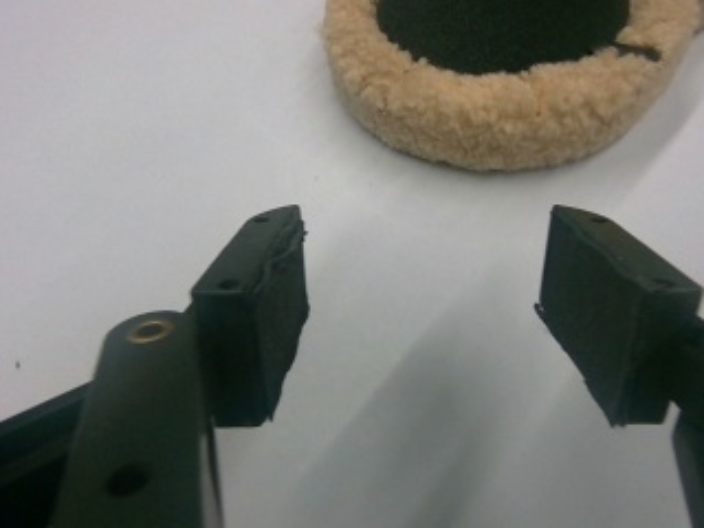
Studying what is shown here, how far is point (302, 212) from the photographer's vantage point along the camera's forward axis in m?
0.17

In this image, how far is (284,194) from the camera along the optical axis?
6.82 inches

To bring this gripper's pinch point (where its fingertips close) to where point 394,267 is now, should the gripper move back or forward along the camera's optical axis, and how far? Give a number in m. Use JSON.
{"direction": "forward", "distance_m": 0.042}

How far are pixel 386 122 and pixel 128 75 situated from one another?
0.455 feet

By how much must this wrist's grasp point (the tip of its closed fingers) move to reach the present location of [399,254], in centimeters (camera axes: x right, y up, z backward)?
(0.1, -0.1, -4.5)

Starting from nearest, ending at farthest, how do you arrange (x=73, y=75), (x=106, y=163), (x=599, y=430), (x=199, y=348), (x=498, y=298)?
(x=199, y=348), (x=599, y=430), (x=498, y=298), (x=106, y=163), (x=73, y=75)

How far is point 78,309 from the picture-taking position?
0.527ft

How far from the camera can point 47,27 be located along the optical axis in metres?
0.27

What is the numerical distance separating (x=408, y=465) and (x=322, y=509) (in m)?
0.02

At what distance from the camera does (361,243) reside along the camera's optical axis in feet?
0.51

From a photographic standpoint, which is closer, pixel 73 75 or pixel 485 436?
pixel 485 436

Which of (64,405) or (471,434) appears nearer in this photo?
(64,405)

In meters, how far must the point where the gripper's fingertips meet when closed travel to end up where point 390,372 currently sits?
0.04

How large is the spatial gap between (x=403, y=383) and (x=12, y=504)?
85mm

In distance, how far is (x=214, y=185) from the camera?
0.596 ft

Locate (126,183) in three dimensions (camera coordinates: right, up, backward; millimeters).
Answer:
(-85, 31, -189)

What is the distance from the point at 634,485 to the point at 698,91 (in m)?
0.15

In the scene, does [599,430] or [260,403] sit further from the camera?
[599,430]

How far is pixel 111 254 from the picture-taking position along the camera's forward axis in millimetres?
171

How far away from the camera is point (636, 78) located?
0.14m

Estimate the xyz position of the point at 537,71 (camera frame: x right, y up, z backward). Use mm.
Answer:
(58, 60, -144)

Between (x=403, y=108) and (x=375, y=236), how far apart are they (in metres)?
0.04

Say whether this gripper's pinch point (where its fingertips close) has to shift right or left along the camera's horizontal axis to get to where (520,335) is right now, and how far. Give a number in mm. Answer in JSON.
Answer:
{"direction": "right", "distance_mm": 32}

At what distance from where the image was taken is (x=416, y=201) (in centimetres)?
16.2

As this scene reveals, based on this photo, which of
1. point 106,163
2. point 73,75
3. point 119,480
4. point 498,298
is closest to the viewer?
point 119,480

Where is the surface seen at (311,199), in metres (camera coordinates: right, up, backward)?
(-0.014, 0.023, -0.170)

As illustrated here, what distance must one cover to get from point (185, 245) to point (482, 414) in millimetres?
111
